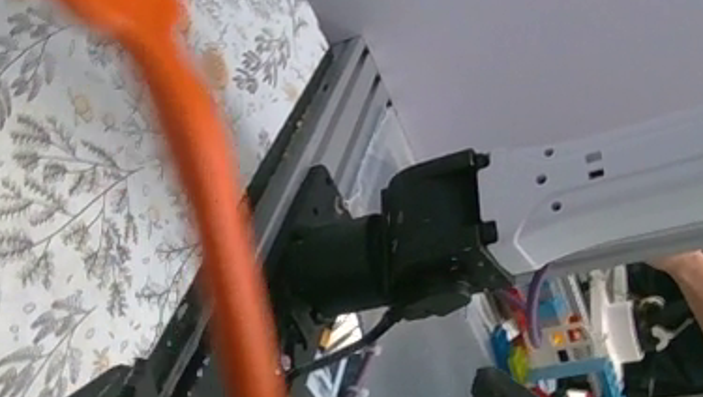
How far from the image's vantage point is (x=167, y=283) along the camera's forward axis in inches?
16.98

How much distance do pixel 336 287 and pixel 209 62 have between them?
0.167m

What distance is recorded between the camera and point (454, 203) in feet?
1.593

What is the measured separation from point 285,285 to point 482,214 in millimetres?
141

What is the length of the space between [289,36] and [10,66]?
1.015 feet

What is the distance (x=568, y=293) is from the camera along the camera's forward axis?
1.033m

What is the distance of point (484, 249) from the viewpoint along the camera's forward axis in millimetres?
467

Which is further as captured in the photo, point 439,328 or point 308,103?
point 439,328

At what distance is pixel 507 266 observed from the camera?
473 mm

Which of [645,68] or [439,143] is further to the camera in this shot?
[439,143]

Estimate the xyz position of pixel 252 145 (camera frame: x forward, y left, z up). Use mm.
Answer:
(553, 68, 35)

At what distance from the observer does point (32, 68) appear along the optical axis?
1.251 feet

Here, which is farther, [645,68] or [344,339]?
[645,68]

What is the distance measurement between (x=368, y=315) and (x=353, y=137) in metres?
0.165

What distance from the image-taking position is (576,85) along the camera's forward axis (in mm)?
790

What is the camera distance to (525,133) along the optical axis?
32.61 inches

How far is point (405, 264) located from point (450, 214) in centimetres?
4.0

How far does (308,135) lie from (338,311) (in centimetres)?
16.0

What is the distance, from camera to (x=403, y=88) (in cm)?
82.6

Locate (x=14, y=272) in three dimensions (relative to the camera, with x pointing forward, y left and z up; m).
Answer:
(0.337, 0.145, -0.032)

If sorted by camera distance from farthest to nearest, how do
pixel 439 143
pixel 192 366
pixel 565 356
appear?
1. pixel 565 356
2. pixel 439 143
3. pixel 192 366

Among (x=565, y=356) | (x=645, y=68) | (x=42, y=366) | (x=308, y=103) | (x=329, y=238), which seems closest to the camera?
(x=42, y=366)

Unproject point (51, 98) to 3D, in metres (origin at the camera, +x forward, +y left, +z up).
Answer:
(0.386, 0.144, 0.048)
